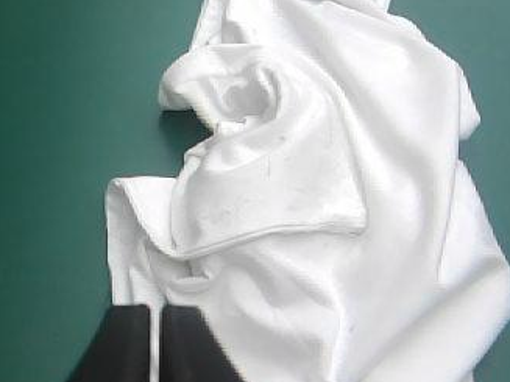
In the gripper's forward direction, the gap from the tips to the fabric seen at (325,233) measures 28.4 cm.
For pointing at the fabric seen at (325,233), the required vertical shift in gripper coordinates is down.
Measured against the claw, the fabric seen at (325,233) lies right.
